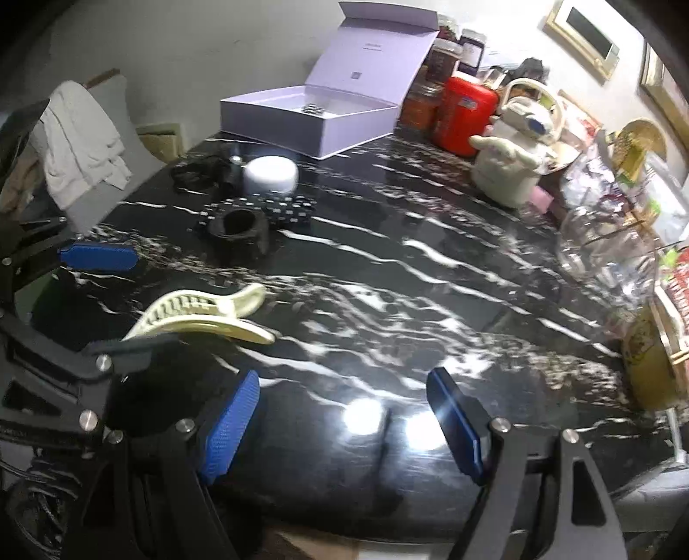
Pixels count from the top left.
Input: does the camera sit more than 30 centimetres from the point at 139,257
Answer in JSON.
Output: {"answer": false}
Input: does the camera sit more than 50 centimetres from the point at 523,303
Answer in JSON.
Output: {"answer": false}
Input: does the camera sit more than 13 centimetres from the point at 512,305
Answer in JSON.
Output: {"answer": true}
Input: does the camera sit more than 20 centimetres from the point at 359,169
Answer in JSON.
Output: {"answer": true}
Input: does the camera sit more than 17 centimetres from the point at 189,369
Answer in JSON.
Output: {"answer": false}
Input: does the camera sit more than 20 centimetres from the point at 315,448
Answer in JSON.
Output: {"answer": false}
